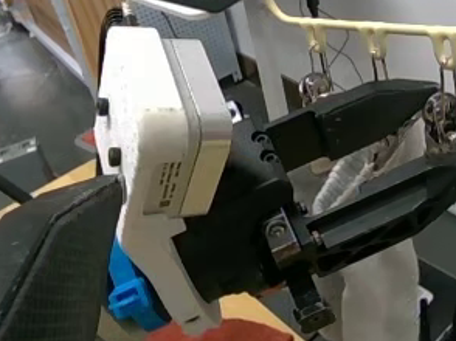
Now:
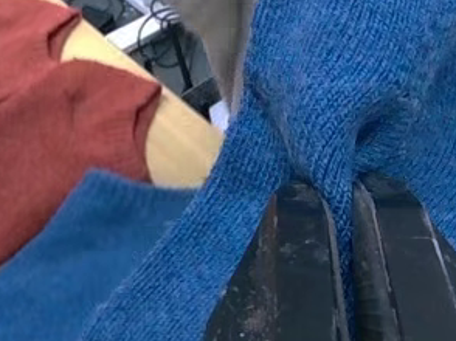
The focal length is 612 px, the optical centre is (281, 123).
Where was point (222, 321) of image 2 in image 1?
on the gripper
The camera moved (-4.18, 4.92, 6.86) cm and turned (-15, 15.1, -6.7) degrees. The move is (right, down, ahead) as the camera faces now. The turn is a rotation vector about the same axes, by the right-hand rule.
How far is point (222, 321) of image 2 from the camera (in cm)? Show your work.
Match in image 1: it moves with the camera, so can't triangulate
Depth by eye ~ 6.7 cm
